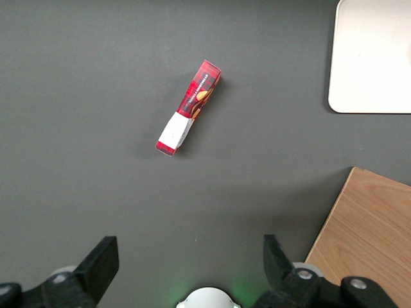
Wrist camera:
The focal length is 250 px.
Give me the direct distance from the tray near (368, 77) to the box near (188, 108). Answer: approx. 44.4 centimeters
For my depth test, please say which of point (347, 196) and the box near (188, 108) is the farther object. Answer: point (347, 196)
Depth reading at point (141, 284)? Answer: approx. 71.1 centimeters
